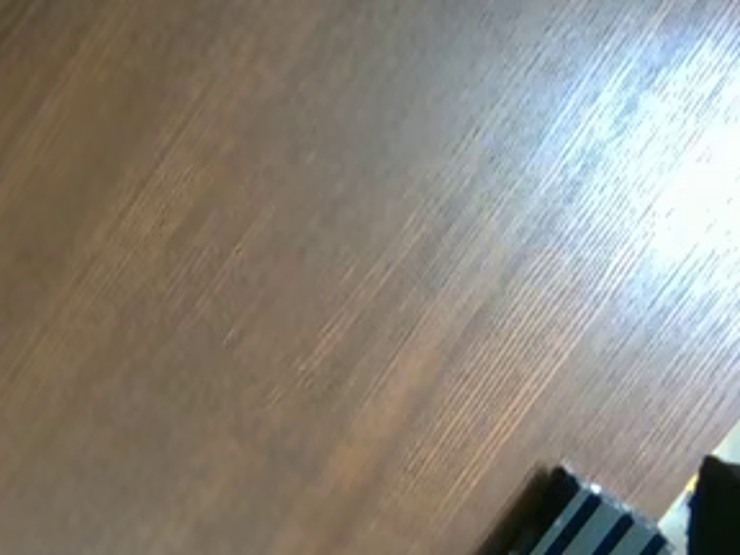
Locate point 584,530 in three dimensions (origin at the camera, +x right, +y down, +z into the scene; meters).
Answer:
(0.100, 0.121, 0.435)

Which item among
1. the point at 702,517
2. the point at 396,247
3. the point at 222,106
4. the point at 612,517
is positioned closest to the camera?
the point at 702,517

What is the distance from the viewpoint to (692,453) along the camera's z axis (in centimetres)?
45.2

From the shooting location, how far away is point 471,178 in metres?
0.39

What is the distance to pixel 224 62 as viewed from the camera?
0.35 meters

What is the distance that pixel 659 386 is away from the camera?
43.9cm

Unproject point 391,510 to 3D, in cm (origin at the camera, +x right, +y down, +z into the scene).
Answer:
(0.9, 11.3, 42.7)

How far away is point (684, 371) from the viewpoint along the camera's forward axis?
44.0 centimetres

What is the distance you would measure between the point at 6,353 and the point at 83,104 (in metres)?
0.12

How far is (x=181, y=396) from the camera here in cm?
38.9

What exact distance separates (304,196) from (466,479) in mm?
163

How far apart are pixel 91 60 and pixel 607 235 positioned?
251mm

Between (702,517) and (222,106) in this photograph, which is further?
(222,106)

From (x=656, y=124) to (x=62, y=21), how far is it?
272mm

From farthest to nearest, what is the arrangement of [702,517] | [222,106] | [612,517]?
1. [612,517]
2. [222,106]
3. [702,517]

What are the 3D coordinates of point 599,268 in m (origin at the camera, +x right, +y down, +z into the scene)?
(0.105, -0.005, 0.417)

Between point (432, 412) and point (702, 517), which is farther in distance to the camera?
point (432, 412)

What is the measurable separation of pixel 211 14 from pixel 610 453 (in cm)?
28.7

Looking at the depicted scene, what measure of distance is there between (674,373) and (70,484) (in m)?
0.30

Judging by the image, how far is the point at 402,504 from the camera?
42.7 cm

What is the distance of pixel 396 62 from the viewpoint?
371 mm

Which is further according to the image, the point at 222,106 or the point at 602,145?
the point at 602,145

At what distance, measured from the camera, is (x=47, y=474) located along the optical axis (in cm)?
38.5
